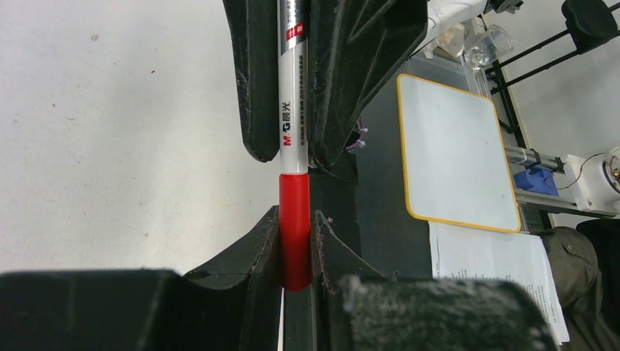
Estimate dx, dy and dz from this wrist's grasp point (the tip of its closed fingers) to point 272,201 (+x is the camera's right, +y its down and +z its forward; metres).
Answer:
(-0.052, 0.018, 0.354)

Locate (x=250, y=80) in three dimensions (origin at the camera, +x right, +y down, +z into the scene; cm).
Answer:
(-1.8, -3.1, 10.0)

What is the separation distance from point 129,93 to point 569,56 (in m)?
2.26

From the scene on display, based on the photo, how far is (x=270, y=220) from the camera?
0.12 metres

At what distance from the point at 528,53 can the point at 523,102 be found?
0.36 m

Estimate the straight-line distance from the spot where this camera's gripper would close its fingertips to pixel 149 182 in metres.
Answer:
0.36

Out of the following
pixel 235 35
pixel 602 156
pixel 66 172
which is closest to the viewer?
pixel 235 35

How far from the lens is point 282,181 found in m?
0.11

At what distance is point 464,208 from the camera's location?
640 mm

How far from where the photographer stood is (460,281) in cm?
3.3

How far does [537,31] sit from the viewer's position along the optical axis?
2.10m

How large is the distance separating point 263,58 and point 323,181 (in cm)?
45.1

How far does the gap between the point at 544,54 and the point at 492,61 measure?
1.62m

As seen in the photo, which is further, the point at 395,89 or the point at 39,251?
the point at 395,89

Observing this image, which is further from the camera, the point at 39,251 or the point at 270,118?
the point at 39,251

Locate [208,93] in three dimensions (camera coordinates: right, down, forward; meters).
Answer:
(-0.166, -0.142, 0.526)

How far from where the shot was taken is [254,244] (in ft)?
0.32

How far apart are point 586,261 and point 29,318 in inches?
41.68

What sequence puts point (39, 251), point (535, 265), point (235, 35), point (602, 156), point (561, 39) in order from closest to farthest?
point (235, 35), point (39, 251), point (535, 265), point (602, 156), point (561, 39)

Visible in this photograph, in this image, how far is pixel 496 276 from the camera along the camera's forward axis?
2.040 ft

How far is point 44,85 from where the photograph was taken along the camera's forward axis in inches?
16.96

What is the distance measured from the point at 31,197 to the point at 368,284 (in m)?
0.49

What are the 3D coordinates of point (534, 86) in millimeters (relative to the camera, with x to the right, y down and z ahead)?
(1594, -652, 2200)

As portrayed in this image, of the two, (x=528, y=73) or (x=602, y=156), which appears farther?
(x=528, y=73)

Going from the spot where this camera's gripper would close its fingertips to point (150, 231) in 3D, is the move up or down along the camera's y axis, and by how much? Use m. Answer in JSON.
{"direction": "down", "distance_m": 0.052}

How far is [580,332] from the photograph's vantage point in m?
0.76

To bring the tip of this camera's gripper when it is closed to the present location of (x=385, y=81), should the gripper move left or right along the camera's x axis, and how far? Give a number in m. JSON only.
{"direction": "right", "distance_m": 0.034}
